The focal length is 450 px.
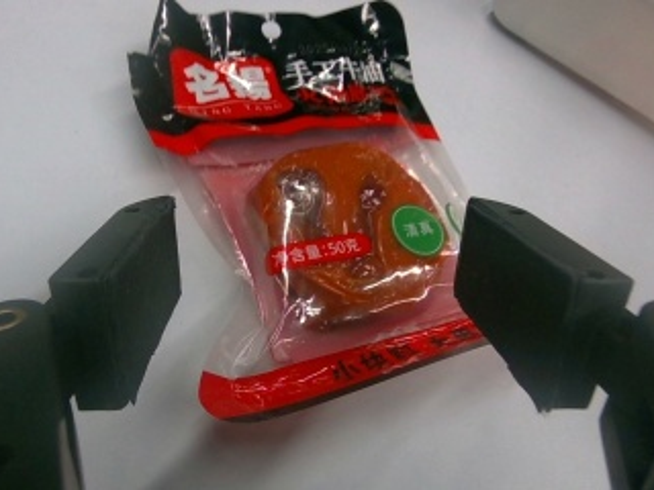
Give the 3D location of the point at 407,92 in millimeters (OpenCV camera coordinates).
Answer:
(34, -65, 193)

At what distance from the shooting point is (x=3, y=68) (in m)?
0.148

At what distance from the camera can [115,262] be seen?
72 millimetres

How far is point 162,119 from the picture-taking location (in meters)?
0.140

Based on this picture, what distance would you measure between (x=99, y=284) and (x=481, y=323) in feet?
0.250

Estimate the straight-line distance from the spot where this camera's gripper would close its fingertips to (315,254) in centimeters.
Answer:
1.3

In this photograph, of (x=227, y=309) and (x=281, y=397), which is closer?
(x=281, y=397)

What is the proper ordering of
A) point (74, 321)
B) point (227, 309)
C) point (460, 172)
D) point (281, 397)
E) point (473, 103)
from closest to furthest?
1. point (74, 321)
2. point (281, 397)
3. point (227, 309)
4. point (460, 172)
5. point (473, 103)

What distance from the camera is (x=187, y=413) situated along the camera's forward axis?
4.25 inches

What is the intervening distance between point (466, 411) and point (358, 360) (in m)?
0.043

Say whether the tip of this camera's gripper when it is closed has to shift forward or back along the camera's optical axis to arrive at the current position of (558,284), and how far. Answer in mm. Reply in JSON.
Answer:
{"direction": "back", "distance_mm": 31}

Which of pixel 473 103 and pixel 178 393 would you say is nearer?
pixel 178 393

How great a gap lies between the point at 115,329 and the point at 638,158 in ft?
0.850

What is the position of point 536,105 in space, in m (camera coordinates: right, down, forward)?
(0.107, -0.072, 0.235)

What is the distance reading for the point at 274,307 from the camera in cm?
11.2

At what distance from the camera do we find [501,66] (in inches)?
9.74

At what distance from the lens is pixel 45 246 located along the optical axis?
0.119m

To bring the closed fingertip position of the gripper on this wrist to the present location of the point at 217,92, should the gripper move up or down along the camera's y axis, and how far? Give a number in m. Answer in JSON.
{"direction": "up", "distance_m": 0.050}

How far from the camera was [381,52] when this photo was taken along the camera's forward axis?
0.192 meters

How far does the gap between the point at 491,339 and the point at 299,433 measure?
5.4 cm

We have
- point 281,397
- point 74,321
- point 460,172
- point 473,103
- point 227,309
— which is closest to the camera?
point 74,321

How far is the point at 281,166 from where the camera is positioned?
5.26 inches

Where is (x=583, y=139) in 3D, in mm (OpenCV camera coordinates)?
(127, -52, 230)

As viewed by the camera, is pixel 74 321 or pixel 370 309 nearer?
pixel 74 321

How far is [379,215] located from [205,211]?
5.5cm

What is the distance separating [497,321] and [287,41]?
0.140 m

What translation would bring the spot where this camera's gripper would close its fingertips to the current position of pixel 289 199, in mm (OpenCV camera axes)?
(-7, -9, 19)
